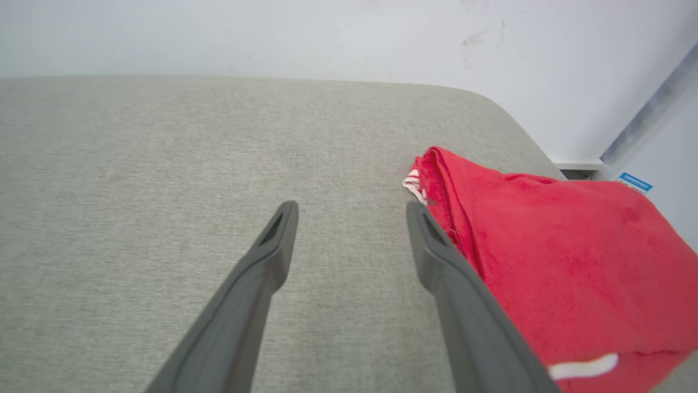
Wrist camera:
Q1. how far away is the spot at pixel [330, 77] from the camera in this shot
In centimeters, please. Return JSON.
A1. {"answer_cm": 56.2}

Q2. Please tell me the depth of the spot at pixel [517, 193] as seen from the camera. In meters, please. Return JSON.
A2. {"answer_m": 0.211}

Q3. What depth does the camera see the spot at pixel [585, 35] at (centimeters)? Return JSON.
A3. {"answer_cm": 52.1}

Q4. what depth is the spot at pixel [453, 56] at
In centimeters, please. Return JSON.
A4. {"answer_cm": 54.5}

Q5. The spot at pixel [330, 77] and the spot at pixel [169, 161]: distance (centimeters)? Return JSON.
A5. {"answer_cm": 41.7}

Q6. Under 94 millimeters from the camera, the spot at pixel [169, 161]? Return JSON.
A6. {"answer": false}

